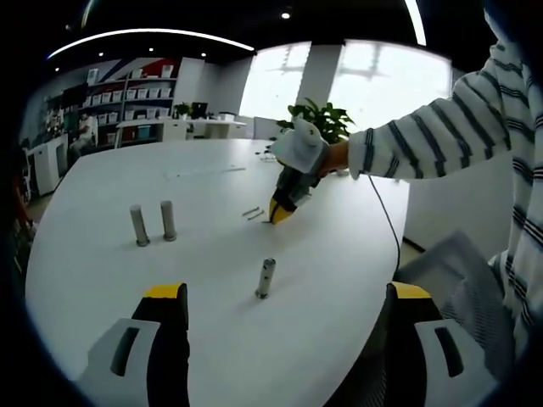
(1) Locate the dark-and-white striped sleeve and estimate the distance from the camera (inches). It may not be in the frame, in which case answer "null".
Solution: (x=425, y=145), 7.9in
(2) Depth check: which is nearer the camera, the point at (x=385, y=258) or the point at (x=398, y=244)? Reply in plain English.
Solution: The point at (x=385, y=258) is nearer the lens.
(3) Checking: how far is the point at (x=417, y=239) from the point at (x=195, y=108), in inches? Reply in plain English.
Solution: 174.8in
